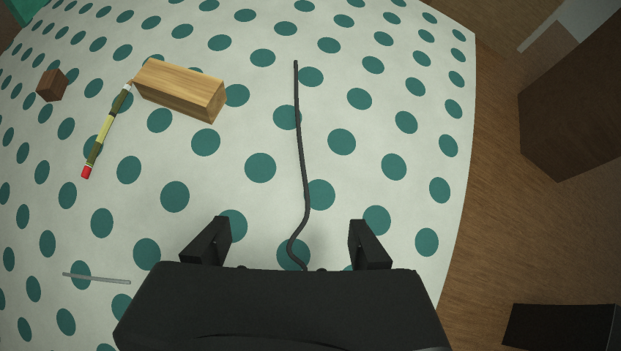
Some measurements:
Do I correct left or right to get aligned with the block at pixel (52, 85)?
Left.
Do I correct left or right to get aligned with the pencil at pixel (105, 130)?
Left.
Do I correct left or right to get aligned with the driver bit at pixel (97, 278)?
Left.
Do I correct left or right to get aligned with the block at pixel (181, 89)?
Left.
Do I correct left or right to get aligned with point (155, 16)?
Left.
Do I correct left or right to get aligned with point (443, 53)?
Right.
